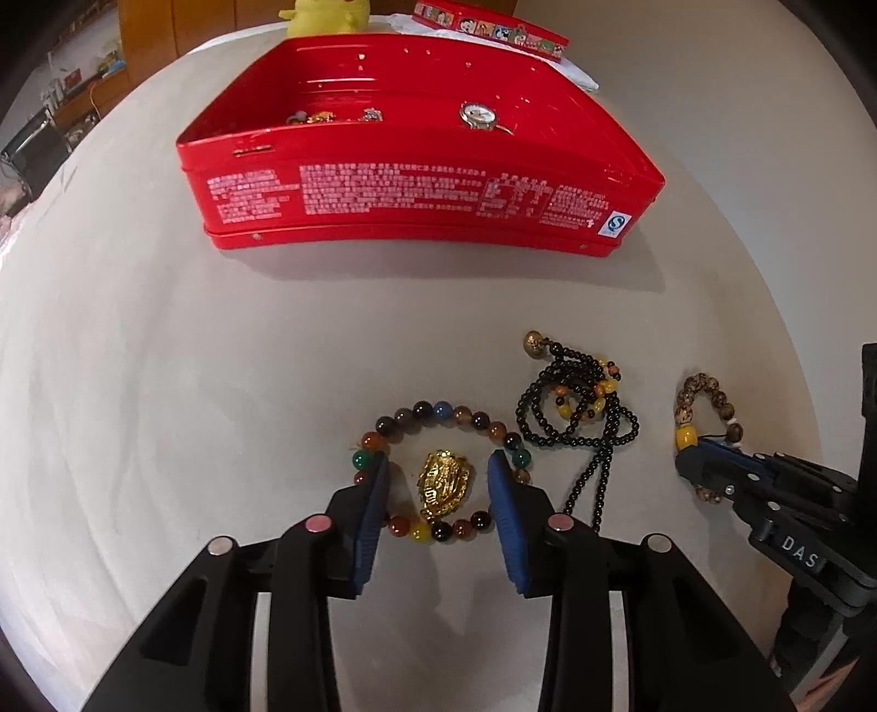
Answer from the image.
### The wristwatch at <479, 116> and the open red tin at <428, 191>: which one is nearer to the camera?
The open red tin

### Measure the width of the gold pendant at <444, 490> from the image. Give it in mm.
19 millimetres

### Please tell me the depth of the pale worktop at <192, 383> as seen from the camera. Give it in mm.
118 millimetres

